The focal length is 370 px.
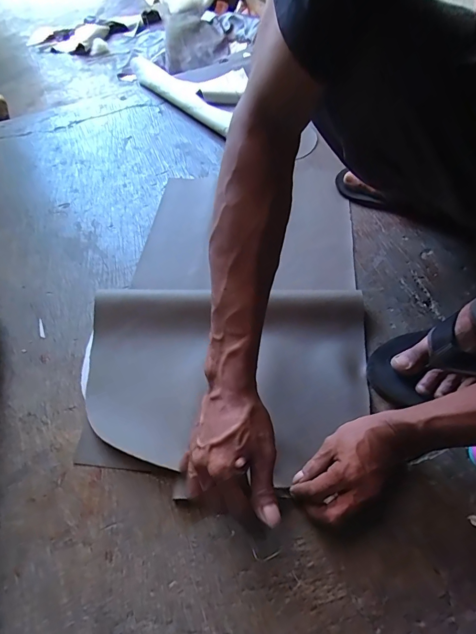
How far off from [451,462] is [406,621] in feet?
0.58

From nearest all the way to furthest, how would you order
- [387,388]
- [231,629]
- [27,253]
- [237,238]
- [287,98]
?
1. [287,98]
2. [237,238]
3. [231,629]
4. [387,388]
5. [27,253]

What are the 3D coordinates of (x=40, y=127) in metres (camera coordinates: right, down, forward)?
(-0.458, -0.439, 0.858)

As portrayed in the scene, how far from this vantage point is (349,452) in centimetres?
40.6

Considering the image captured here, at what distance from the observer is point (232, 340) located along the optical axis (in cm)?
35.7

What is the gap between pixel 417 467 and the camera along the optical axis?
1.504 feet

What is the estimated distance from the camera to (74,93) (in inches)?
48.06

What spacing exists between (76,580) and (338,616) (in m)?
0.29

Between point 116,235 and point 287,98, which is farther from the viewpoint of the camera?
point 116,235

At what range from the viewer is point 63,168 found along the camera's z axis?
78.3 cm

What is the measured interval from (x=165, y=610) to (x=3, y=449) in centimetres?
28.6

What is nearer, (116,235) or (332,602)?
(332,602)

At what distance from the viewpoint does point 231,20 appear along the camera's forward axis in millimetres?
1313

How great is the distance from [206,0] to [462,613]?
190.9cm

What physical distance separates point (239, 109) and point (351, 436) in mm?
356

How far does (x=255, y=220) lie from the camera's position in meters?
0.33

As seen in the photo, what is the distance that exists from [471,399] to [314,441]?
0.19m

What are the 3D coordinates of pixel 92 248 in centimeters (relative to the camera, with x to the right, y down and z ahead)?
(-26.1, -12.4, 66.7)

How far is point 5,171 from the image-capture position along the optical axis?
793 millimetres

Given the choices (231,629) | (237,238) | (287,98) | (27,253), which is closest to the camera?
(287,98)

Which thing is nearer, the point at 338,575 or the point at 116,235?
the point at 338,575

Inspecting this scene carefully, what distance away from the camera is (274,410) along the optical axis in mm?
497

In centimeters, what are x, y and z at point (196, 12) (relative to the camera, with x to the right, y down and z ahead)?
(-14.9, -109.8, 133.5)
